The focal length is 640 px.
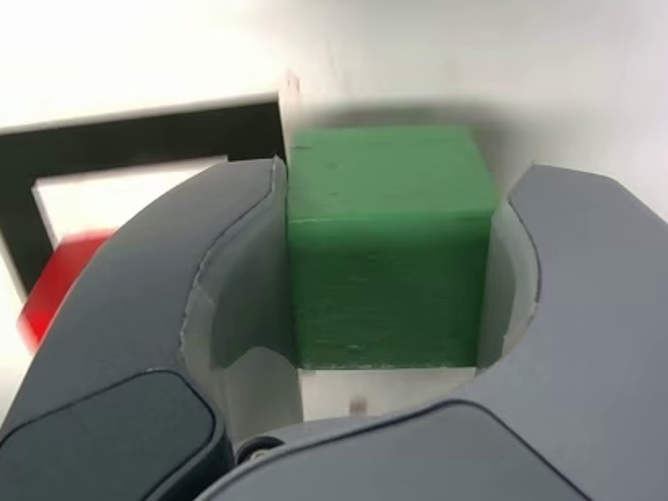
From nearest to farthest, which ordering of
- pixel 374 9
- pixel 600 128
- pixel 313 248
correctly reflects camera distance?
pixel 313 248 < pixel 374 9 < pixel 600 128

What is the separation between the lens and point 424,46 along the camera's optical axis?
0.576 feet

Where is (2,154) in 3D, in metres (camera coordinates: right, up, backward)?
(-0.100, 0.029, -0.185)

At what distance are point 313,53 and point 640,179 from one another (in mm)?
109

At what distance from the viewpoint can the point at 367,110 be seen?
0.18 metres

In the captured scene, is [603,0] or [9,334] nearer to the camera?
[603,0]

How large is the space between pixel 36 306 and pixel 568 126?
0.16 m

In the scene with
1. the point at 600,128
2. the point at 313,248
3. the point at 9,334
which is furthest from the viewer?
the point at 9,334

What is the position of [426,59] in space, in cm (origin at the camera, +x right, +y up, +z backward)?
(2.5, 5.3, -17.8)

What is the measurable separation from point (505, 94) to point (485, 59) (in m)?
0.01

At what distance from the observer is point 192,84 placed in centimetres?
17.7

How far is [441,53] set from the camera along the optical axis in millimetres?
177

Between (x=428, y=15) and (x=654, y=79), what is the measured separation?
0.07 metres

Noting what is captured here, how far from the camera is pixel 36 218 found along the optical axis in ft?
0.65

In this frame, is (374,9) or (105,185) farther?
(105,185)

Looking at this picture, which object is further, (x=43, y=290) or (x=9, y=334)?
(x=9, y=334)

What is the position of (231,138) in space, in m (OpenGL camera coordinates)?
(-0.030, 0.033, -0.187)

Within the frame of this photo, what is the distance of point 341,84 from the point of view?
180 mm

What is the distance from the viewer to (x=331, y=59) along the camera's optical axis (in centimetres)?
17.6

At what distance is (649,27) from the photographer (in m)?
0.18

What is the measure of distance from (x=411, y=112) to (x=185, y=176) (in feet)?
0.23

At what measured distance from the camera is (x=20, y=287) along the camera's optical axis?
0.695 feet

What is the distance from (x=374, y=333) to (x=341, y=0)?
9.2cm
